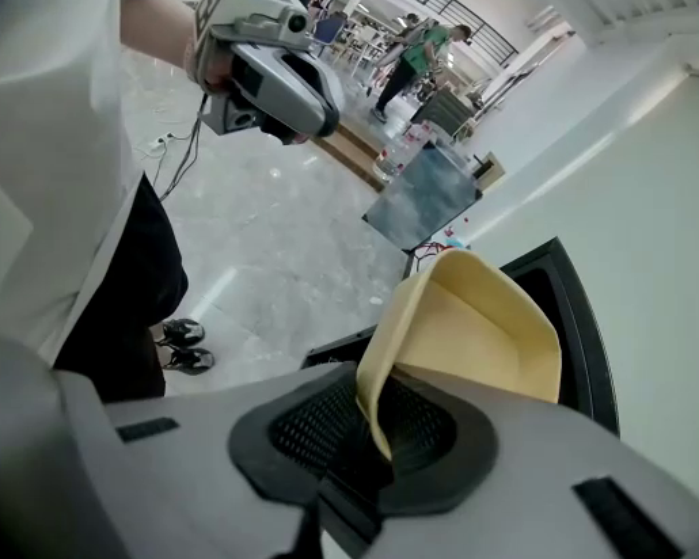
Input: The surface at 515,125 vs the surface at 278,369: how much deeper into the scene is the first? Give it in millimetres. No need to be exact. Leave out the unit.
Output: 266
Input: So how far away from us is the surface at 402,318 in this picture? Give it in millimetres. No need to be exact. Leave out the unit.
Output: 102
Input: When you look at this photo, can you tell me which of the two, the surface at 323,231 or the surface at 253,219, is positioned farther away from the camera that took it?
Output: surface at 323,231
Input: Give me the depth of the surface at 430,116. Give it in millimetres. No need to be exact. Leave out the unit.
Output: 1853
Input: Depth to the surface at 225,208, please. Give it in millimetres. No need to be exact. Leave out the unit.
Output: 1124
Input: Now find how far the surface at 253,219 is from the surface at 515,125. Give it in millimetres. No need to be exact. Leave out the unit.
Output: 2309
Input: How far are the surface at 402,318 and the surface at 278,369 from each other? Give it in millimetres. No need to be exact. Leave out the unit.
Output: 1003
